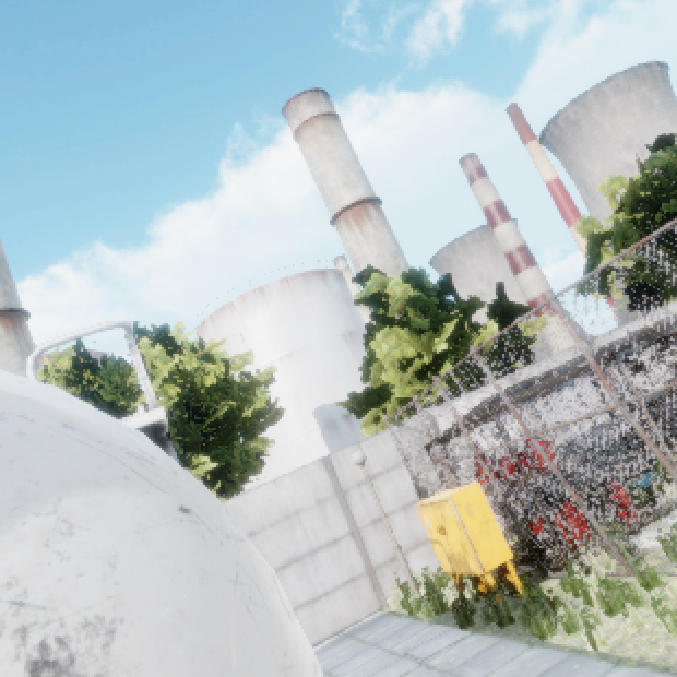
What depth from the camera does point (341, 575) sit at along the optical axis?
1697 cm

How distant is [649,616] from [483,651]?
2684 millimetres

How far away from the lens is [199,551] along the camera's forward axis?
2.10m

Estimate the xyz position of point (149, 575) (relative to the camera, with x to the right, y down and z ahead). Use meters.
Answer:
(-0.48, 0.60, 1.90)

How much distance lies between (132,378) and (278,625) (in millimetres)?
19013

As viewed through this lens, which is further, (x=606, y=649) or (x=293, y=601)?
(x=293, y=601)

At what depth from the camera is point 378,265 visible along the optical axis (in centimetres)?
6996

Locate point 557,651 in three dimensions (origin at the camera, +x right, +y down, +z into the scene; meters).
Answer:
(2.80, 3.90, 9.08)

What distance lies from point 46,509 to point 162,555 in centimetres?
33

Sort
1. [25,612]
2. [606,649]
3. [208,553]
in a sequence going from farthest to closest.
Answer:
[606,649], [208,553], [25,612]

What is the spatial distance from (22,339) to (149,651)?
217 ft

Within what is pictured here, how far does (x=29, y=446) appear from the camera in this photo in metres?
2.00

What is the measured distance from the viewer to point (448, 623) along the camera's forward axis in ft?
42.5

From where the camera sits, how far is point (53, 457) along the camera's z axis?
2.01 meters

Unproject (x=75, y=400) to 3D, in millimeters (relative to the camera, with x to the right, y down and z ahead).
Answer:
(-848, 190, 2359)

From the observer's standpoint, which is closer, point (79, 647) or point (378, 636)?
point (79, 647)

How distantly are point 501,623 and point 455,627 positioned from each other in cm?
157

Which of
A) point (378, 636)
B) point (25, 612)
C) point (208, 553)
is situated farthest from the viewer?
point (378, 636)

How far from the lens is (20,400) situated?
2180mm

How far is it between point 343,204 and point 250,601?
233 ft

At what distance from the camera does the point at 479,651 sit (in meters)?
10.6

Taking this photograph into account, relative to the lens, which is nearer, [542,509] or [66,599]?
[66,599]

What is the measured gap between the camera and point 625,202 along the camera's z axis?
2570 centimetres
